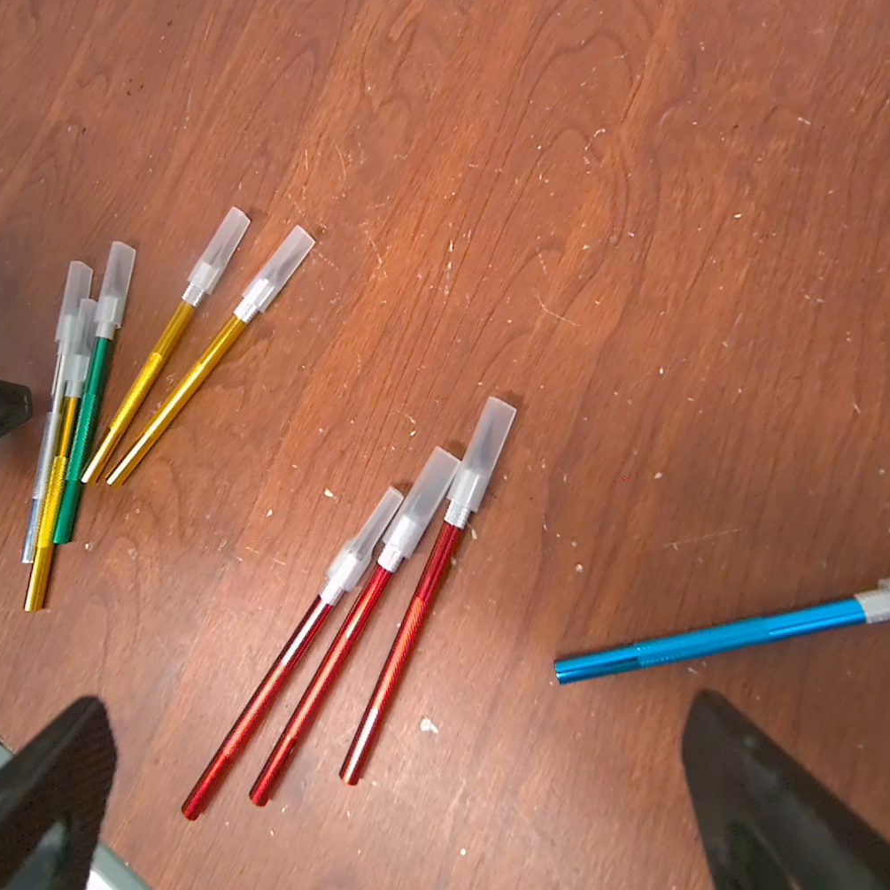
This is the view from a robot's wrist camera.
Q1. How far should you strafe to line up with the translucent protective cap located at [260, 292] in centimeters? Leave out the unit. Positive means right.
A1. -6.5

Q2. Given the gripper's current pointing direction, how far ahead of the fingertips is the translucent protective cap located at [260, 292] in centimeters? Leave out the unit.
A2. 19.6

